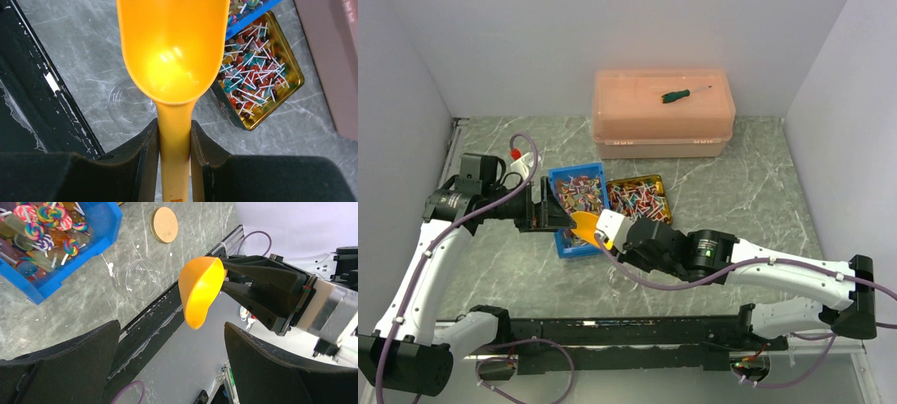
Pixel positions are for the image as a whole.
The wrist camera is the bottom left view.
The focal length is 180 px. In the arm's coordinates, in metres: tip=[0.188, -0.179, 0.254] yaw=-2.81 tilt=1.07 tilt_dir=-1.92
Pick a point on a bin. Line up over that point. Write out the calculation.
Bin: pixel (76, 265)
Going straight down, the gripper lands at: (66, 299)
Offset right in the picture ≈ -0.002 m
Offset up in the picture ≈ 0.057 m
Picture right, in the arm's axes = (cos(yaw), sin(yaw)) = (cos(-2.81), sin(-2.81)) = (-0.946, -0.326)
Picture up, in the arm's axes = (-sin(yaw), cos(yaw)) = (0.326, -0.946)
Move = offset right * picture right + offset up * picture up = -0.002 * (-0.946, -0.326) + 0.057 * (0.326, -0.946) = (0.020, -0.053) m
Target = tip + move = (0.188, -0.179) + (0.020, -0.053) = (0.208, -0.232) m
Length of the move = sqrt(0.020^2 + (-0.053)^2) = 0.057 m
Lined up before the move (within 0.02 m)? 0.057 >= 0.02, so no
